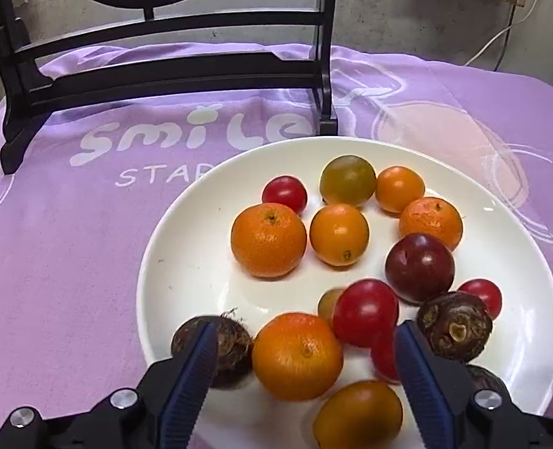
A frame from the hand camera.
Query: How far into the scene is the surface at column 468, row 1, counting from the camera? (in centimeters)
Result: About 78.0 centimeters.
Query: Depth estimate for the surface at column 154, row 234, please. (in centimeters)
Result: About 21.0 centimeters.
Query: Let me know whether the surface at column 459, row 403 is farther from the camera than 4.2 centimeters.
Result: Yep.
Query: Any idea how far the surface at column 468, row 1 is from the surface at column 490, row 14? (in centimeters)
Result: About 8.4 centimeters.
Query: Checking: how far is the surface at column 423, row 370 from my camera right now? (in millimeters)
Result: About 87 millimeters.
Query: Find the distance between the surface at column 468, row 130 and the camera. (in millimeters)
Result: About 332 millimeters.
